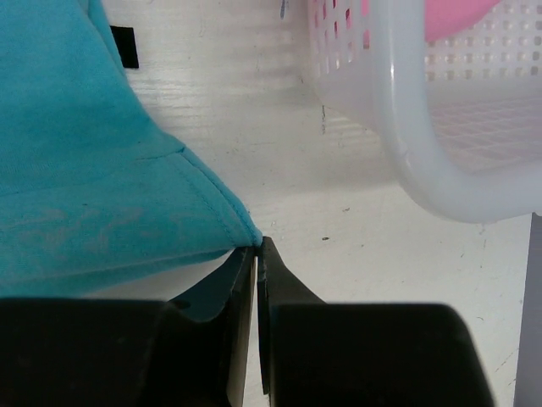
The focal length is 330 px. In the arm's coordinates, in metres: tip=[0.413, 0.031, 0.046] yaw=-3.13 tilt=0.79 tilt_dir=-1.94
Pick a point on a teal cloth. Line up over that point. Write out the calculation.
Teal cloth: pixel (107, 203)
Going straight down, the gripper lands at: (248, 238)
Error right in the image ≈ -0.062 m
Error up in the image ≈ 0.019 m
Image right, in the arm's axes = (cos(yaw), sin(yaw)) = (cos(-3.13), sin(-3.13)) = (-1.000, -0.012)
Image up, in the arm's axes = (-sin(yaw), cos(yaw)) = (0.012, -1.000)
Move = error right × image right + error up × image up = -0.062 × (-1.000, -0.012) + 0.019 × (0.012, -1.000) = (0.062, -0.018) m
Goal = tip + move = (0.413, 0.031) + (0.062, -0.018) = (0.475, 0.013) m
Distance to move = √(0.062² + (-0.018)²) = 0.065 m
Lined up before moving (within 0.02 m)? 0.065 ≥ 0.02, so no
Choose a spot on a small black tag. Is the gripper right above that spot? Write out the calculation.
Small black tag: pixel (123, 34)
Going straight down, the gripper lands at: (248, 238)
Error right in the image ≈ -0.052 m
Error up in the image ≈ 0.091 m
Image right, in the arm's axes = (cos(yaw), sin(yaw)) = (cos(-3.13), sin(-3.13)) = (-1.000, -0.012)
Image up, in the arm's axes = (-sin(yaw), cos(yaw)) = (0.012, -1.000)
Move = error right × image right + error up × image up = -0.052 × (-1.000, -0.012) + 0.091 × (0.012, -1.000) = (0.053, -0.090) m
Goal = tip + move = (0.413, 0.031) + (0.053, -0.090) = (0.466, -0.059) m
Distance to move = √(0.053² + (-0.090)²) = 0.104 m
Lined up (within 0.02 m)? 0.104 ≥ 0.02, so no
